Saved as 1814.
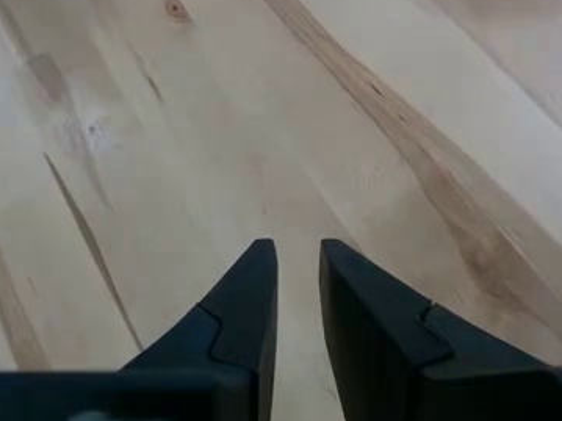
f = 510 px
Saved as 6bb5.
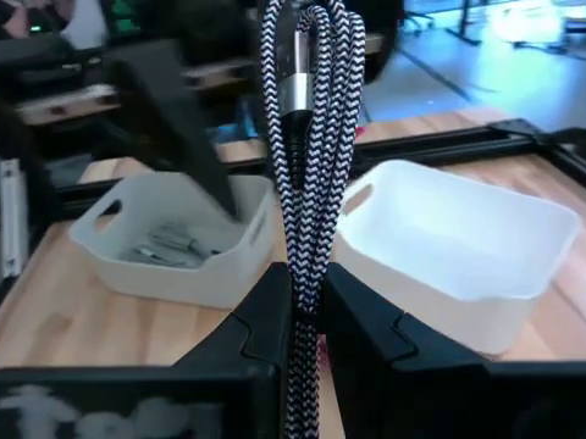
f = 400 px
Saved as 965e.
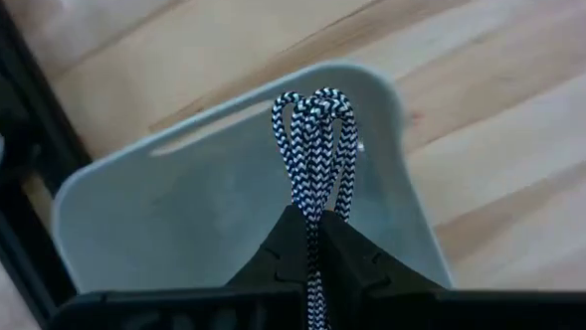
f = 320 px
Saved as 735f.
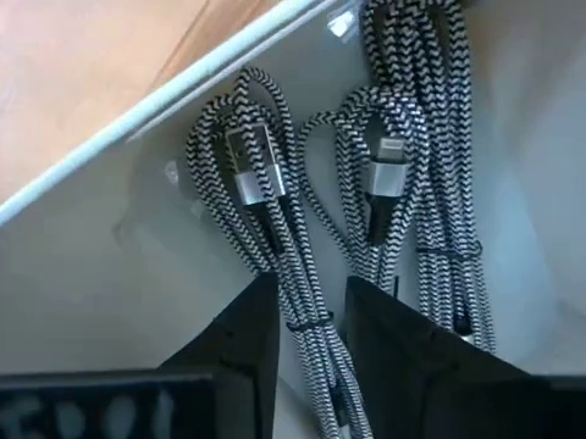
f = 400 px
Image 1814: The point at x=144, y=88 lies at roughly 219 mm from the camera.
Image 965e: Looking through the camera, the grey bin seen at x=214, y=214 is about 193 mm away.
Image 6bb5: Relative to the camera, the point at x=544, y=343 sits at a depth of 346 mm.
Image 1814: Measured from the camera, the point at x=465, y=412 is 55 mm away.
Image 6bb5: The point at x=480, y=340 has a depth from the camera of 334 mm.
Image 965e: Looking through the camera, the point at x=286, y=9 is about 179 mm away.
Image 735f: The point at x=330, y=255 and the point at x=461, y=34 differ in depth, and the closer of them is the point at x=461, y=34.
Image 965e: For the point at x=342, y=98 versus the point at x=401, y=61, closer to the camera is the point at x=342, y=98.
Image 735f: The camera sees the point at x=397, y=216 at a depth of 130 mm.
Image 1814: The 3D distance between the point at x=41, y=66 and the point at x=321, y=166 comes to 140 mm.
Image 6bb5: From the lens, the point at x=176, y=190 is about 493 mm away.
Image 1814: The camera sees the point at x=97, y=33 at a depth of 231 mm.
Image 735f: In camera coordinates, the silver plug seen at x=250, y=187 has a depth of 120 mm.
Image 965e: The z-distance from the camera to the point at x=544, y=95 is 173 mm.
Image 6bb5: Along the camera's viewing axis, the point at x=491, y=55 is 3590 mm out.
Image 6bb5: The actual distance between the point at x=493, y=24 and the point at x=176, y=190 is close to 4787 mm.
